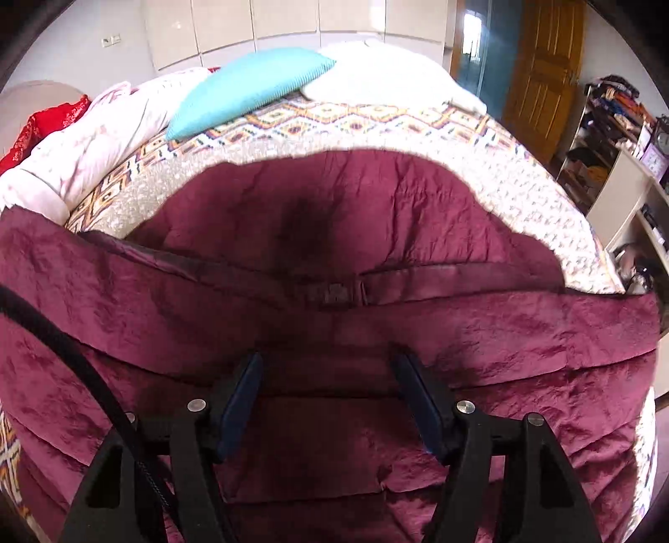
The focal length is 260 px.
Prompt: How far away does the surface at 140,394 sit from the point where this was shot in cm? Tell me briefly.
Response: Estimated at 11.7 centimetres.

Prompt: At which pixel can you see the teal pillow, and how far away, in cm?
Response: 251,88, 47.4 centimetres

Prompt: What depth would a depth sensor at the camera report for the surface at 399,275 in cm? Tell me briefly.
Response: Around 15.6 centimetres.

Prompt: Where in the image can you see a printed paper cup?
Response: The camera can't see the printed paper cup from here.

